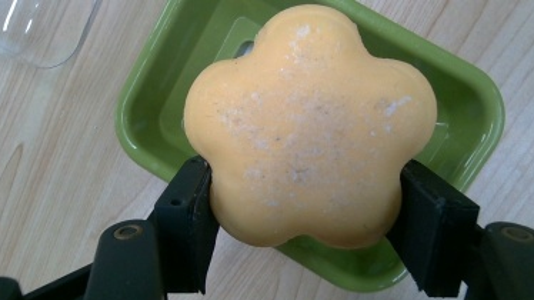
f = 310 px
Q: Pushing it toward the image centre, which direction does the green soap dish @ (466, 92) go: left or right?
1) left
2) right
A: 1
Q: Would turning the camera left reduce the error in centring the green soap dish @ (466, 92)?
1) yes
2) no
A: 2
